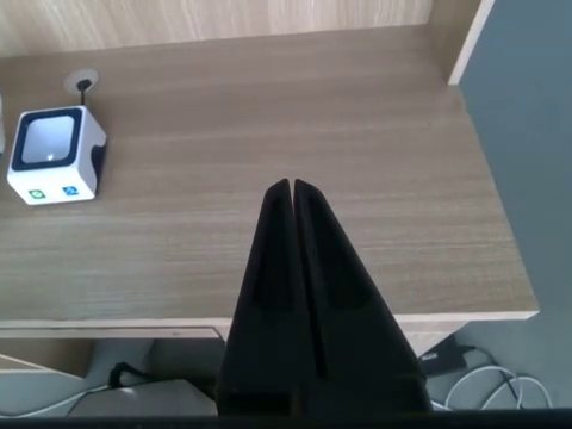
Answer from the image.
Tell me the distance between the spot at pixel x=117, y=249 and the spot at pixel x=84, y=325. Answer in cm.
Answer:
9.4
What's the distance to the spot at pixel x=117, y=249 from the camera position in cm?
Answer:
46.0
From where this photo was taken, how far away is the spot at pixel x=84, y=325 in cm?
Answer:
42.4
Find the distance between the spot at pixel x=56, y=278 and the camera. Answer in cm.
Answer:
44.2
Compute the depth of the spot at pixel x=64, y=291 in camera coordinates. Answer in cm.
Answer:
43.3
